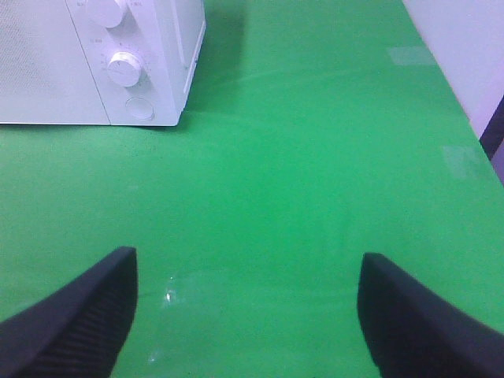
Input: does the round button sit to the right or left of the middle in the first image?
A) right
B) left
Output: B
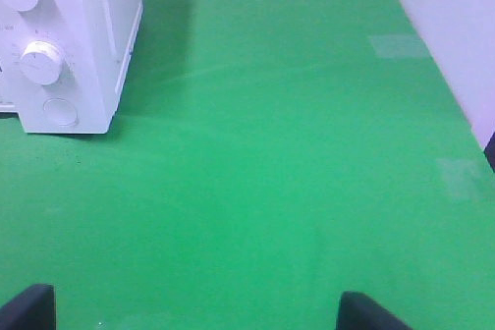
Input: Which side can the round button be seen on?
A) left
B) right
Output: A
